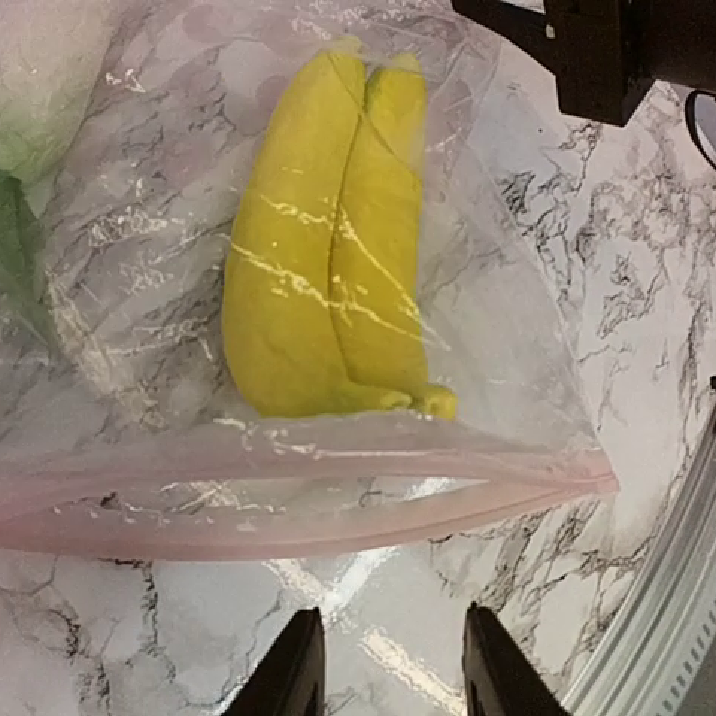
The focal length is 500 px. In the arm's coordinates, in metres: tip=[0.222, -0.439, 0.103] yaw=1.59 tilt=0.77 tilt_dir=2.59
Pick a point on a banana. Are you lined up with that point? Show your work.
Banana: pixel (375, 312)
Going straight down, the gripper lands at: (281, 560)
Error right in the image ≈ 0.020 m
Error up in the image ≈ 0.085 m
Image right, in the arm's axes = (cos(yaw), sin(yaw)) = (cos(1.59), sin(1.59)) = (-0.019, 1.000)
Image up, in the arm's axes = (-sin(yaw), cos(yaw)) = (-1.000, -0.019)
Move = error right * image right + error up * image up = 0.020 * (-0.019, 1.000) + 0.085 * (-1.000, -0.019) = (-0.085, 0.018) m
Goal = tip + move = (0.222, -0.439) + (-0.085, 0.018) = (0.137, -0.421) m
Length of the move = sqrt((-0.085)^2 + 0.018^2) = 0.087 m
Lined up (within 0.02 m)? 0.087 >= 0.02, so no
